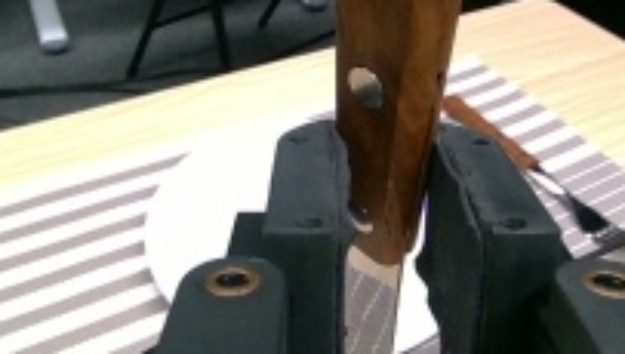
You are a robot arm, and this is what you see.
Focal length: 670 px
<question>Compared with point (617,121), is point (81,16) closer to the camera?</question>
<answer>No.</answer>
<question>Compared with point (96,7), is point (534,75) closer to the camera?</question>
<answer>Yes.</answer>
<question>Compared with point (454,287), is point (238,75) closer to the camera?</question>
<answer>No.</answer>
<question>Compute the depth of point (66,143) in camera coordinates. Answer in inches. Reply in plain English.</question>
<answer>18.9 in or so.</answer>
<question>Taking depth into account, what's the distance between point (617,121) and point (454,287), in inches? Reply in plain English.</question>
<answer>~19.9 in</answer>
